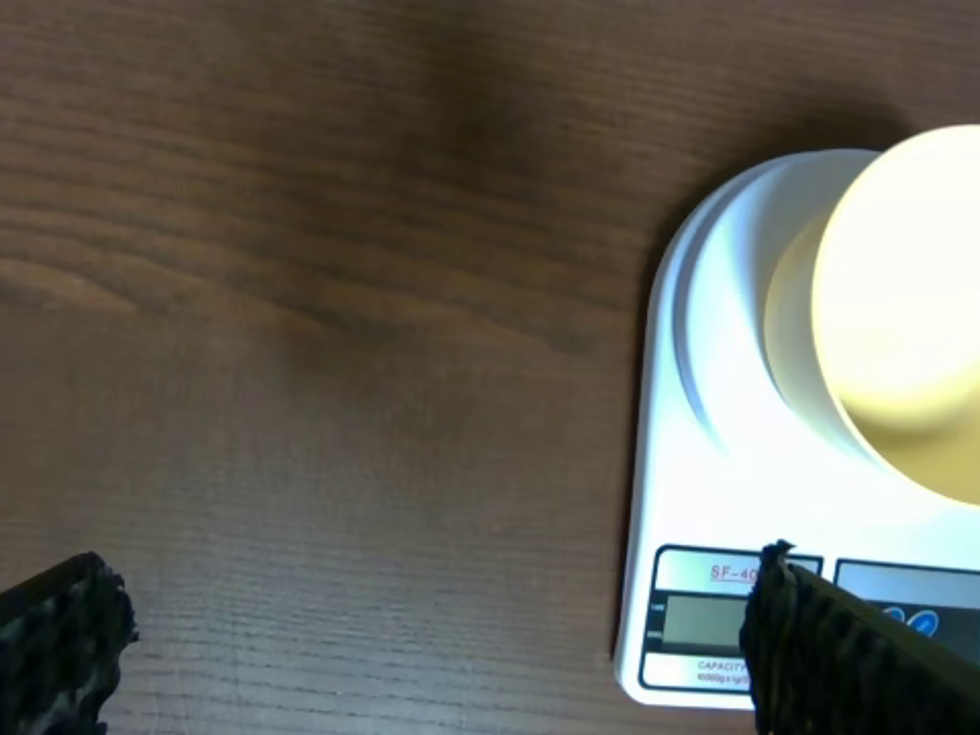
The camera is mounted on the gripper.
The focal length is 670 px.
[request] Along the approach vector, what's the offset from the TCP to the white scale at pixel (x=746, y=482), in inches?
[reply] ~5.3 in.
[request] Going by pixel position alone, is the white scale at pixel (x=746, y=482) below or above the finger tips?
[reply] Above.
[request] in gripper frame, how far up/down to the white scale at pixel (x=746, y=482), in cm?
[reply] Down 7.6 cm.
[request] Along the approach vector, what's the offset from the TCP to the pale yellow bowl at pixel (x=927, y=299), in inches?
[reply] ~6.2 in.
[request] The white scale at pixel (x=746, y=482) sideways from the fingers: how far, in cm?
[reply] Right 11.5 cm.
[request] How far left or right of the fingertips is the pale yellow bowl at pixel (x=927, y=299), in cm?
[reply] Right 18.0 cm.
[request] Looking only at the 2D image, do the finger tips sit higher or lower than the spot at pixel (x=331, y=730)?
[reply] Higher.
